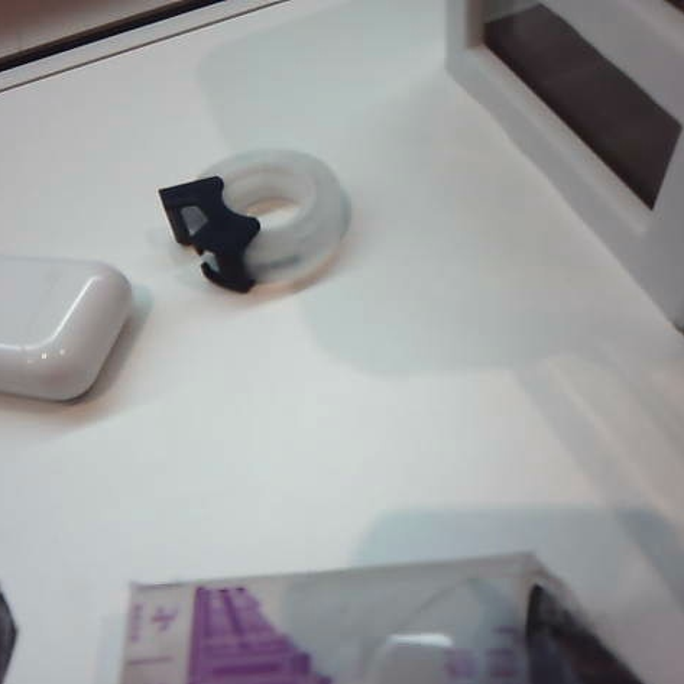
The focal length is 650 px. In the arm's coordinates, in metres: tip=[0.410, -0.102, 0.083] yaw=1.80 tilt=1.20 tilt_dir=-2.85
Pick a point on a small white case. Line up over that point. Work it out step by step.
Small white case: pixel (22, 326)
Spot straight below the gripper: (294, 653)
Gap right in the picture ~ -0.080 m
Gap up in the picture ~ 0.085 m
Picture right, in the arm's axes = (cos(yaw), sin(yaw)) = (cos(1.80), sin(1.80)) = (-0.227, 0.974)
Picture up, in the arm's axes = (-sin(yaw), cos(yaw)) = (-0.974, -0.227)
Move = gap right * picture right + gap up * picture up = -0.080 * (-0.227, 0.974) + 0.085 * (-0.974, -0.227) = (-0.065, -0.097) m
Goal = tip + move = (0.410, -0.102) + (-0.065, -0.097) = (0.345, -0.199) m
Length of the move = sqrt((-0.065)**2 + (-0.097)**2) = 0.117 m
Lined up already (within 0.02 m)? 0.117 >= 0.02, so no
